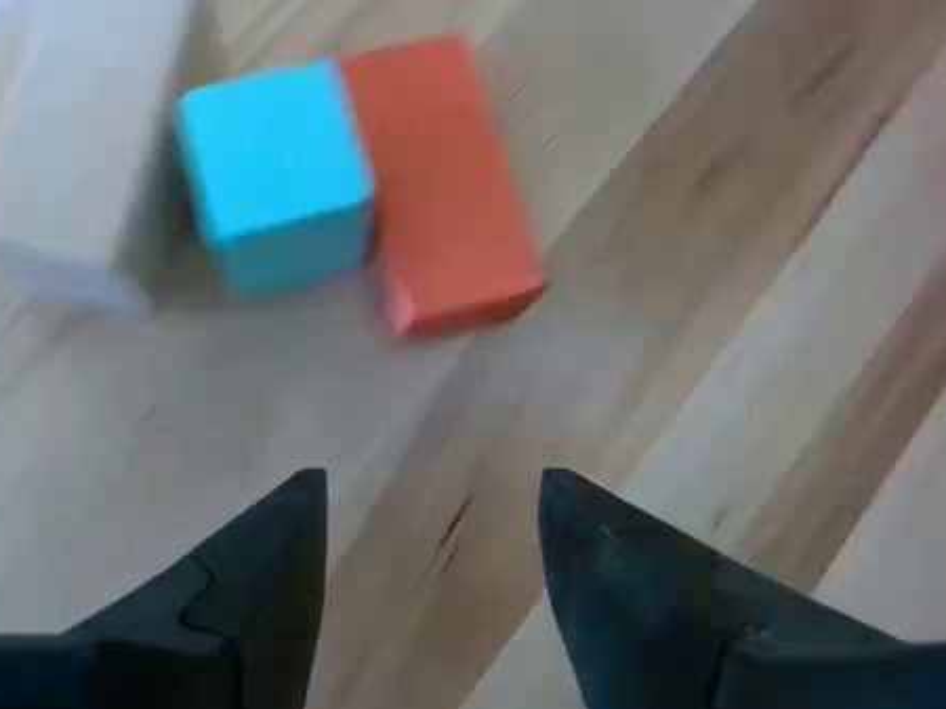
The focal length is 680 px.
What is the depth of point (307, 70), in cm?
12.3
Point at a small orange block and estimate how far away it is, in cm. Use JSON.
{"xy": [455, 253], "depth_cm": 13.6}
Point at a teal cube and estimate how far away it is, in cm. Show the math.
Location: (270, 137)
Endpoints: (254, 74), (306, 284)
Size in pixels = √((306 − 254)² + (284 − 74)²) = 216 px
Physical size ≈ 4.2 cm
Depth = focal length × physical size ÷ size in pixels = 680 × 4.2 ÷ 216 = 13.2 cm
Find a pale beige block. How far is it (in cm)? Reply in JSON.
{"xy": [72, 213], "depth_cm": 11.6}
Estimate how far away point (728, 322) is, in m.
0.152
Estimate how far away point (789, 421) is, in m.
0.148
